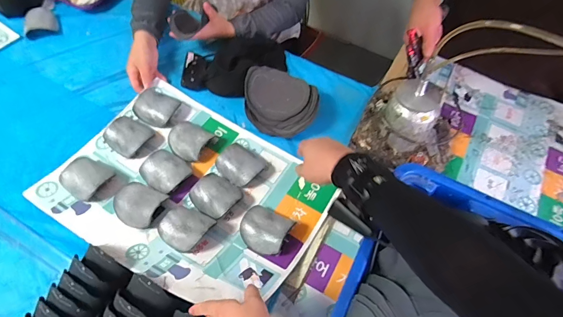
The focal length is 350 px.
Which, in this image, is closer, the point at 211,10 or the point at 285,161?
the point at 285,161

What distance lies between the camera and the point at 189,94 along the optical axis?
0.88 m

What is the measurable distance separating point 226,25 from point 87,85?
1.264 ft

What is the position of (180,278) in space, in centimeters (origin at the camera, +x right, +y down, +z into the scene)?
(-17.0, 20.2, 59.3)

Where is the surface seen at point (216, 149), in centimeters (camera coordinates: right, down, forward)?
(-14.8, -2.0, 80.7)

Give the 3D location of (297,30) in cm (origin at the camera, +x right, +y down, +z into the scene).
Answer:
(5.7, -46.2, 127.7)

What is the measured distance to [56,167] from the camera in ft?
2.56

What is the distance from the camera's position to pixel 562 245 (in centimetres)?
53.8

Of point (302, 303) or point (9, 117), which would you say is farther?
point (9, 117)

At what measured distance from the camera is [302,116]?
2.610ft

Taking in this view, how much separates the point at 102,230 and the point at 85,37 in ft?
1.96

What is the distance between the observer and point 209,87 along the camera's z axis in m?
0.87

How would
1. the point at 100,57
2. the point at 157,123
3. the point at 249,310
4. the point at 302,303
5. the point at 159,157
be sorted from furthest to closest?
the point at 100,57, the point at 157,123, the point at 159,157, the point at 302,303, the point at 249,310

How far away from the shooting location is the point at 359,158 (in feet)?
1.59

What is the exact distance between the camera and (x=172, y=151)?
77.7cm

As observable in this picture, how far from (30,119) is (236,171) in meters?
0.52

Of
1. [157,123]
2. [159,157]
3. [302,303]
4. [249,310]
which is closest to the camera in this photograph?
[249,310]

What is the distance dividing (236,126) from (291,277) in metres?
0.37

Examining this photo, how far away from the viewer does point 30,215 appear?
695mm

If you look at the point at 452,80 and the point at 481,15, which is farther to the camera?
the point at 452,80

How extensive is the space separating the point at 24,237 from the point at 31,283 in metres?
0.09

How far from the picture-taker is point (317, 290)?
2.151ft

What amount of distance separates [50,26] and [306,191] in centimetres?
85.0
